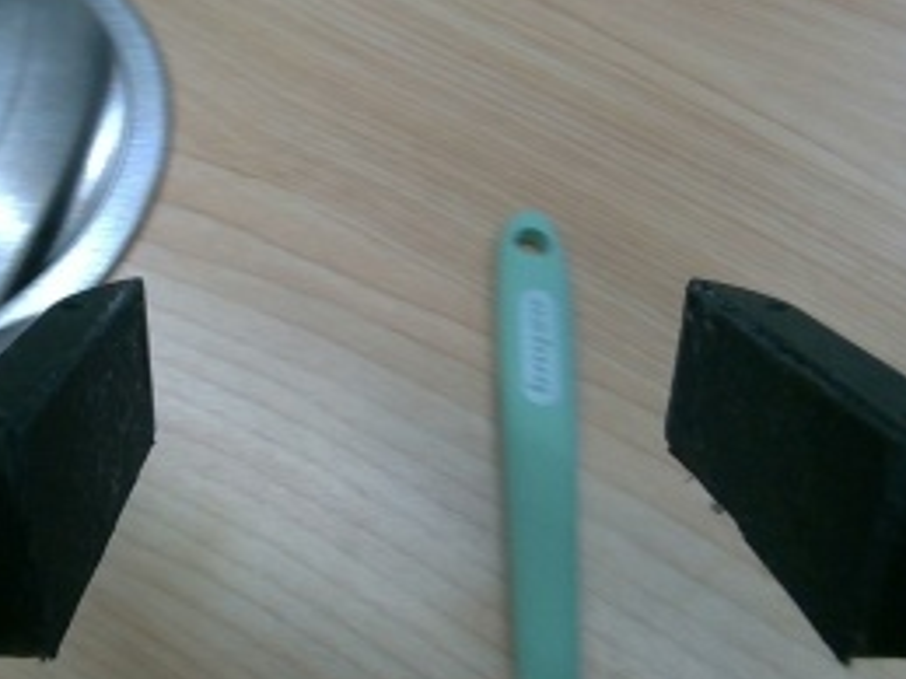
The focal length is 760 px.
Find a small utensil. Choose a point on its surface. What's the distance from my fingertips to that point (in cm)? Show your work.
Where the fingertips would meet: pixel (408, 320), depth ≈ 11.2 cm
Small utensil: pixel (540, 435), depth ≈ 14.5 cm
Forward = object depth − fingertip depth = 14.5 − 11.2 = 3.3 cm
Right of the fingertips ≈ 2.8 cm
Down from the fingertips ≈ 2.4 cm
Total distance = √(forward² + right² + down²) = √(3.3² + 2.8² + 2.4²) = 4.9 cm
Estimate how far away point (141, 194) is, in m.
0.170
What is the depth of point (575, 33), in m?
0.201
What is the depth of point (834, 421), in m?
0.070
